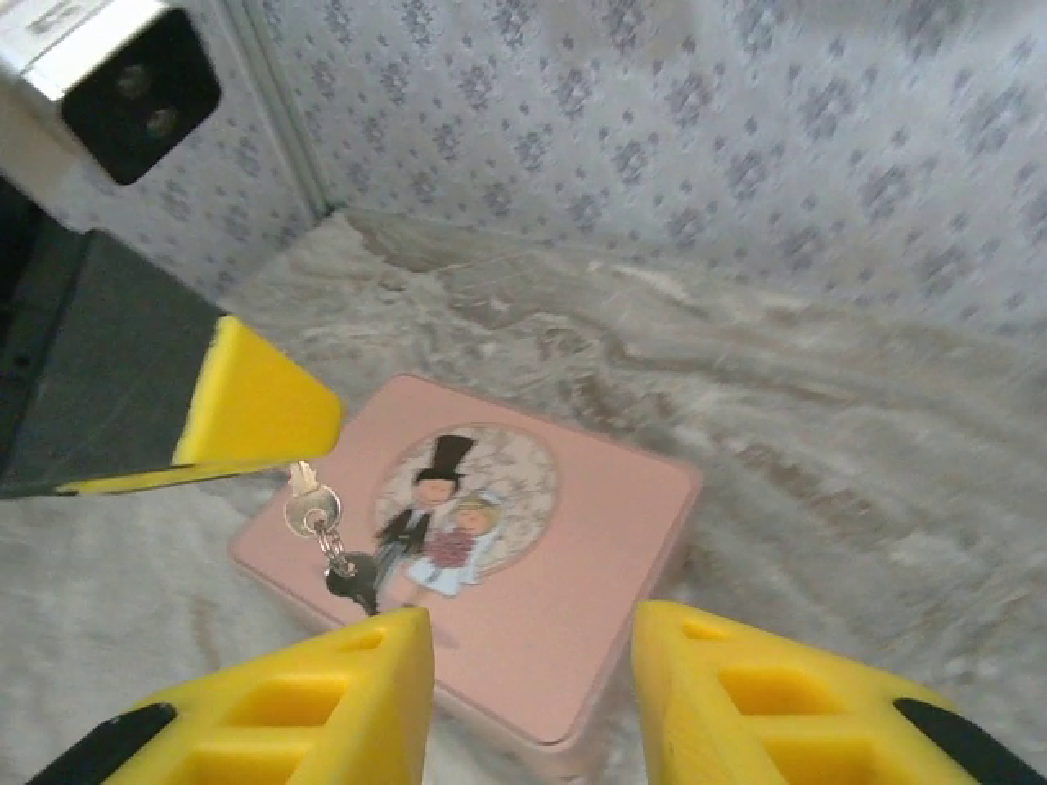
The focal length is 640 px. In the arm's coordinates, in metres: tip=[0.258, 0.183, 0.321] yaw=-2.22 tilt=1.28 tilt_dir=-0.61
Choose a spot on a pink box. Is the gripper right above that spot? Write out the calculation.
Pink box: pixel (573, 556)
Spot straight below the gripper: below the picture
Gap right in the picture ≈ -0.007 m
Gap up in the picture ≈ 0.154 m
Picture right, in the arm's axes = (cos(yaw), sin(yaw)) = (cos(-2.22), sin(-2.22)) = (-0.605, -0.797)
Picture up, in the arm's axes = (-sin(yaw), cos(yaw)) = (0.797, -0.605)
Move = gap right × picture right + gap up × picture up = -0.007 × (-0.605, -0.797) + 0.154 × (0.797, -0.605) = (0.127, -0.088) m
Target = tip + move = (0.258, 0.183) + (0.127, -0.088) = (0.385, 0.095) m
Distance to move = √(0.127² + (-0.088)²) = 0.155 m
Lined up (within 0.02 m)? 0.155 ≥ 0.02, so no
